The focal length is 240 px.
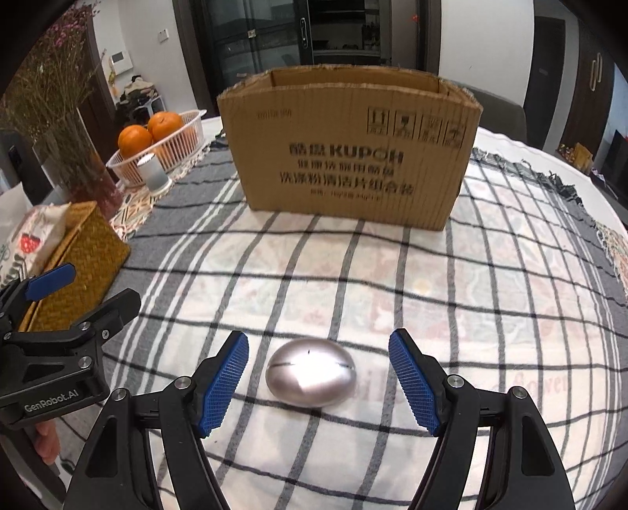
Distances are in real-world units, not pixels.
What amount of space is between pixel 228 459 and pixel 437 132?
0.302m

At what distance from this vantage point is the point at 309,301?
209 millimetres

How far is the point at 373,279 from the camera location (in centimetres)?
21.8

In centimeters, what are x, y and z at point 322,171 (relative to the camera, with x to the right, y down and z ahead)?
(0.5, -9.4, 21.6)

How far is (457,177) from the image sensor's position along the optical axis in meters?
0.182

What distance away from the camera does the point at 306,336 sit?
0.626ft

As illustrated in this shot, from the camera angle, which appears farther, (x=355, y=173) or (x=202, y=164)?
(x=202, y=164)

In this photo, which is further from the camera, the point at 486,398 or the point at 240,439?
the point at 240,439

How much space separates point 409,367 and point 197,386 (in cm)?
8.2

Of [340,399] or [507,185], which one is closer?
[340,399]

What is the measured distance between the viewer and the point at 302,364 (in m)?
0.149

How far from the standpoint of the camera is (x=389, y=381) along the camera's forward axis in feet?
0.534

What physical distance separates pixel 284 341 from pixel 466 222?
24.7cm

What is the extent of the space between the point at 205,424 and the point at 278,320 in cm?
14.1

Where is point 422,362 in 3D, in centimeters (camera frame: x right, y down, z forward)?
(4.1, 3.6, 8.5)

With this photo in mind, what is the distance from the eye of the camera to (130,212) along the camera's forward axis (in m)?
0.338

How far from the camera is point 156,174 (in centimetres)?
32.9

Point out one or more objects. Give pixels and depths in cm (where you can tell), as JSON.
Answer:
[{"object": "small white cylinder", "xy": [153, 174], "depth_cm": 32.4}, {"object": "printed pouch", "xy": [29, 239]}, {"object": "box", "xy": [349, 151], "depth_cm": 19.1}, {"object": "cloth", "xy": [392, 282], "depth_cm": 21.3}, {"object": "white basket", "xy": [165, 147], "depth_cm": 35.5}, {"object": "wicker case", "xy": [76, 259]}]
